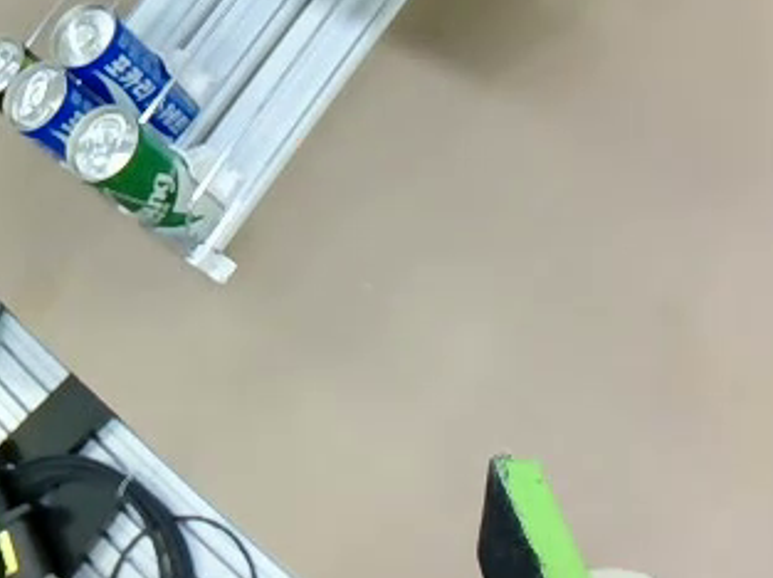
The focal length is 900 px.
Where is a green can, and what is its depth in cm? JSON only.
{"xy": [117, 154], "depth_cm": 54.6}
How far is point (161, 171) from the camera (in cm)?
57.6
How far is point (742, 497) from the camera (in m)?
0.46
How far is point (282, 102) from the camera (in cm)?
67.7
